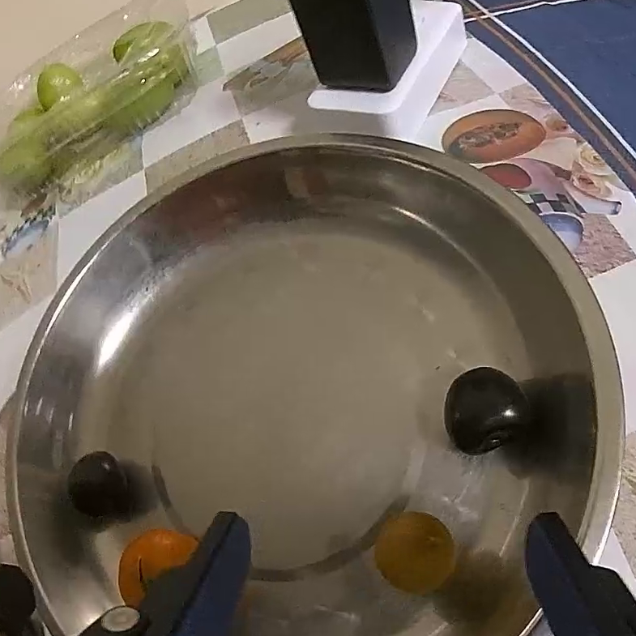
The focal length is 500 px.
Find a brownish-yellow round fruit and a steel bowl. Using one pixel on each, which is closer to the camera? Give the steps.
Brownish-yellow round fruit: pixel (416, 553), depth ~ 14.3 cm
Steel bowl: pixel (266, 335), depth ~ 19.8 cm
Depths: 14.3 < 19.8
Answer: brownish-yellow round fruit
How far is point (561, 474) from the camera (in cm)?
14.9
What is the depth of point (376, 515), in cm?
16.9
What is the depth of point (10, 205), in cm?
27.7
